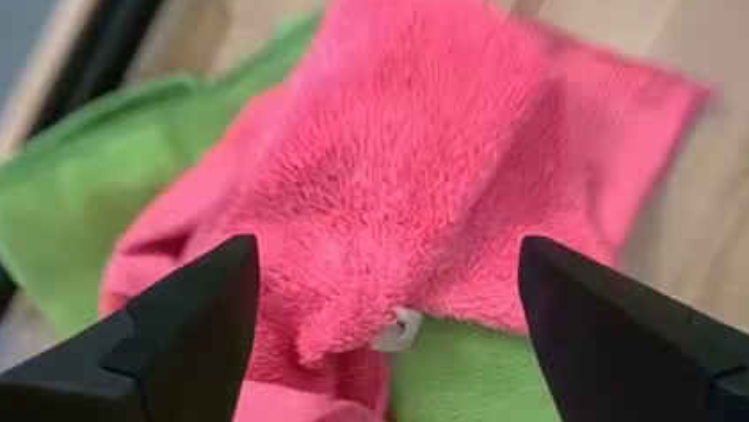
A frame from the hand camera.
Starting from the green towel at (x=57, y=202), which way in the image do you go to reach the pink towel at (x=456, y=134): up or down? up
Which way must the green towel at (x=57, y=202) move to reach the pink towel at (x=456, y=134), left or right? right
